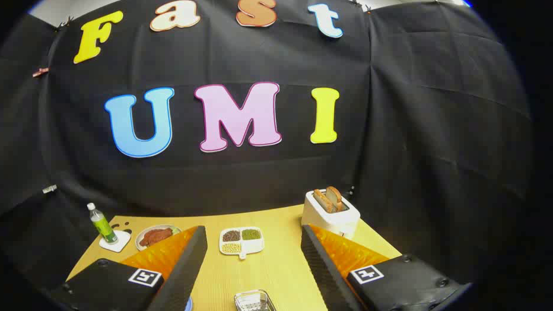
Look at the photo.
The Euclidean distance from the green bottle seen at [101, 224] to the wooden table seen at [286, 282] measures 68 centimetres.
Depth-wise, of pixel [310, 75] and the white toaster seen at [331, 218], the nearer is the white toaster seen at [331, 218].
The distance separating the white toaster seen at [331, 218] and pixel [116, 83] is roughly 98 centimetres.
The distance between the lens and pixel [280, 160] is 85 centimetres.
Along the camera's viewing axis, pixel [230, 64] is 67 centimetres out.
By my estimate, the wooden table seen at [286, 282] is 43 centimetres from the camera.
In camera coordinates, the green bottle seen at [101, 224] has a depth of 45 centimetres.
Pixel [374, 177] is at a depth of 96 centimetres.
